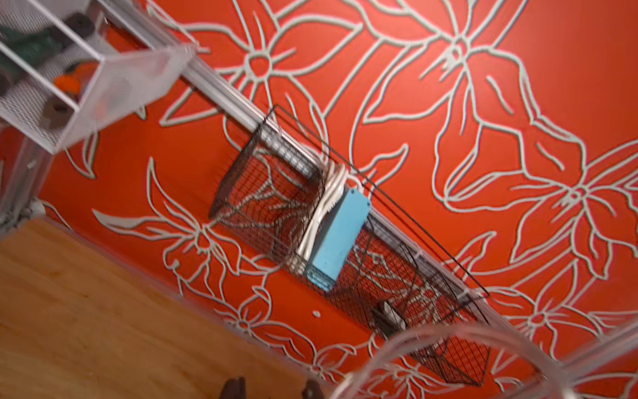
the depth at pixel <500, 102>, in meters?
~0.557 meters.
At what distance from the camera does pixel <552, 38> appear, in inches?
~20.7 inches.
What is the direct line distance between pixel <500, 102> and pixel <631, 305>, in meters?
~0.595 meters.
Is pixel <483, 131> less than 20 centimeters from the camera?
No.
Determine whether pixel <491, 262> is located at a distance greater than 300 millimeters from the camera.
Yes.
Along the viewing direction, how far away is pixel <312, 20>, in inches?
~18.6 inches.
